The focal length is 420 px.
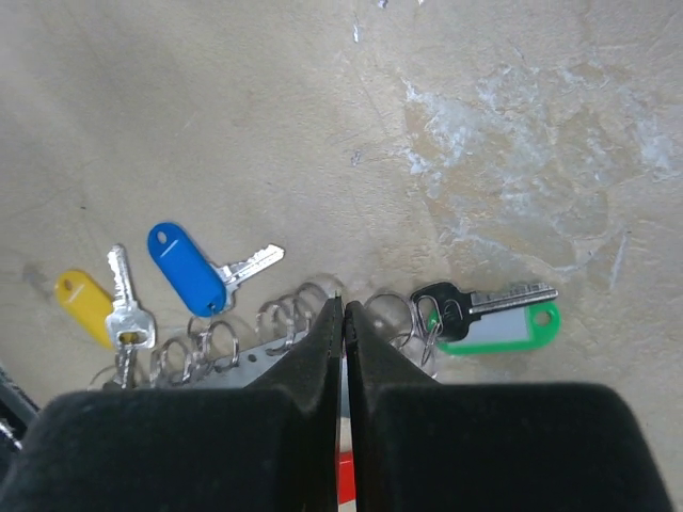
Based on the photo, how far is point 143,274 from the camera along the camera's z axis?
0.20 metres

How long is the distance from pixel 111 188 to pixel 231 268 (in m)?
0.07

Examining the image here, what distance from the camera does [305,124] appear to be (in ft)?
0.53

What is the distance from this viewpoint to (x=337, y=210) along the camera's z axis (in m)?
0.17

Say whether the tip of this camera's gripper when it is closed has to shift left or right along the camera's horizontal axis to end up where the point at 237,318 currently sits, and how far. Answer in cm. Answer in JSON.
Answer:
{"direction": "left", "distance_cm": 5.0}

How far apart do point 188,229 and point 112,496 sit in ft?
0.56

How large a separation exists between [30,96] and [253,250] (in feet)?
0.42

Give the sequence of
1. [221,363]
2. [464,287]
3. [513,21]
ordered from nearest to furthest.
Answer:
[513,21]
[464,287]
[221,363]

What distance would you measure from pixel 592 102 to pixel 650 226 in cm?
4.6

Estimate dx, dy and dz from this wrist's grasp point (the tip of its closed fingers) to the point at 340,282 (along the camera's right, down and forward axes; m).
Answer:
(-0.002, -0.007, 0.026)

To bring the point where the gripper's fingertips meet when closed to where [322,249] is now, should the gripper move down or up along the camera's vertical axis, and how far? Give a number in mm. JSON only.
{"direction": "up", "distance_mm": 21}

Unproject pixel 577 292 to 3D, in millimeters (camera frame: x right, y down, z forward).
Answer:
(84, 11, 152)

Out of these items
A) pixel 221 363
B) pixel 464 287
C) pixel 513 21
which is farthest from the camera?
pixel 221 363

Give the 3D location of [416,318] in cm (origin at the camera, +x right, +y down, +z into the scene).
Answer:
(2.8, 2.3, 17.0)

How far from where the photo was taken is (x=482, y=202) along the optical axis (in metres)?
0.15

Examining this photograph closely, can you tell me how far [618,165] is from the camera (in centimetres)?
13.9

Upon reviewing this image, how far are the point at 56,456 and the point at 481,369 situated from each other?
6.28 inches

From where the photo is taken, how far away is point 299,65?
0.16 meters

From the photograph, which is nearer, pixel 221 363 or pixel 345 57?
pixel 345 57

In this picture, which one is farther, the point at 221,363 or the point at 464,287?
the point at 221,363

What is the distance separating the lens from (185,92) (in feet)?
0.57

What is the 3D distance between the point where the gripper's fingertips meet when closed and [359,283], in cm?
2.5

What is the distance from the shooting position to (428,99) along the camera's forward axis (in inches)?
5.88

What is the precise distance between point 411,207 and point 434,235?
0.046 feet

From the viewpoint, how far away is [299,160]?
167 millimetres

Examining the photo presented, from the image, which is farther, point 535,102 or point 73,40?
point 73,40

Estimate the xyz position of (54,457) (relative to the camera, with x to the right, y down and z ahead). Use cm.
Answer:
(-2.2, 1.5, 3.1)
